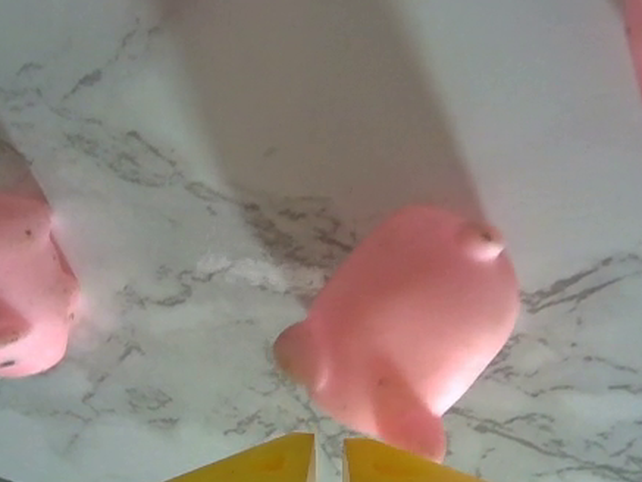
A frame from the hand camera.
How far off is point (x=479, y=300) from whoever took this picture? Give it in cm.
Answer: Close to 9 cm.
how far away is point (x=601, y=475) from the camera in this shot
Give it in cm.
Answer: Somewhere near 11 cm.
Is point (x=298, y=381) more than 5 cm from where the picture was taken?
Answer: yes
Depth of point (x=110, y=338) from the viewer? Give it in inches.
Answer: Depth: 6 in.
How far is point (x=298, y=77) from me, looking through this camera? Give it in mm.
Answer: Roughly 109 mm from the viewpoint.
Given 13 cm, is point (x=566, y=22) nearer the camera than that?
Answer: yes
